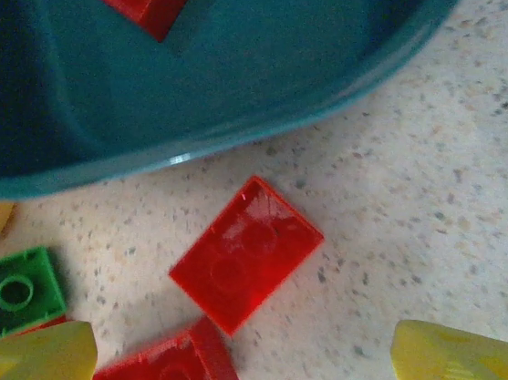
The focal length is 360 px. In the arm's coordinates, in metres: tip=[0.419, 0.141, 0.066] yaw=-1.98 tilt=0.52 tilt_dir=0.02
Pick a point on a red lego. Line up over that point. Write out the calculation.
Red lego: at (259, 239)
Going straight down, the gripper lands at: (261, 309)
Offset right in the image ≈ 0.000 m
Offset up in the image ≈ 0.024 m
Image right, in the arm's axes = (cos(yaw), sin(yaw)) = (cos(-1.98), sin(-1.98)) = (-0.398, -0.917)
Image up, in the arm's axes = (-sin(yaw), cos(yaw)) = (0.917, -0.398)
Move = offset right · image right + offset up · image up = 0.000 · (-0.398, -0.917) + 0.024 · (0.917, -0.398) = (0.022, -0.010) m
Target = tip + move = (0.419, 0.141) + (0.022, -0.010) = (0.441, 0.131) m
Length of the move = √(0.022² + (-0.010)²) = 0.024 m
Lined up before moving (within 0.02 m)? 0.024 ≥ 0.02, so no
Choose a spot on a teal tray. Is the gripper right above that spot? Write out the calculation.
Teal tray: at (65, 98)
Going straight down, the gripper lands at: (261, 309)
Offset right in the image ≈ -0.090 m
Offset up in the image ≈ 0.083 m
Image right, in the arm's axes = (cos(yaw), sin(yaw)) = (cos(-1.98), sin(-1.98)) = (-0.398, -0.917)
Image up, in the arm's axes = (-sin(yaw), cos(yaw)) = (0.917, -0.398)
Move = offset right · image right + offset up · image up = -0.090 · (-0.398, -0.917) + 0.083 · (0.917, -0.398) = (0.112, 0.049) m
Target = tip + move = (0.419, 0.141) + (0.112, 0.049) = (0.531, 0.190) m
Length of the move = √(0.112² + 0.049²) = 0.122 m
Lined up (within 0.02 m)? 0.122 ≥ 0.02, so no
